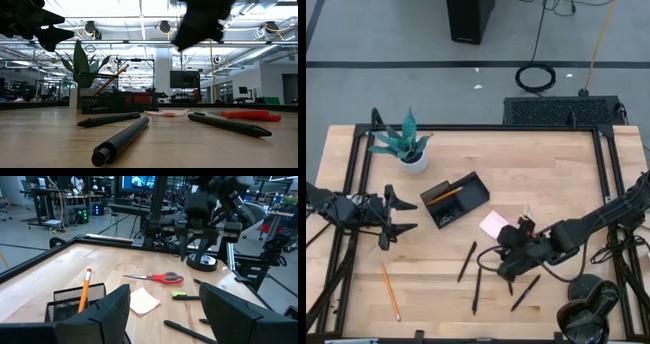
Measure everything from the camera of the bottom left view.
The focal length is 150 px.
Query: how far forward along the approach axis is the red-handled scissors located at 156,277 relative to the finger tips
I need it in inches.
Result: 13.7 in more.
